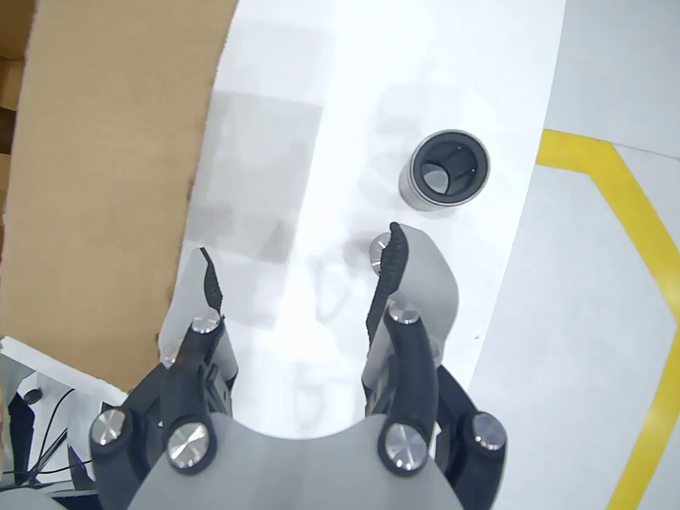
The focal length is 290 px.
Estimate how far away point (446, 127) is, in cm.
24.8
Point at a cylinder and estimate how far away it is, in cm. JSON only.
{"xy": [447, 169], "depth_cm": 24.5}
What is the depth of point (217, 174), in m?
0.30
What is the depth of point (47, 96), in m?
0.14
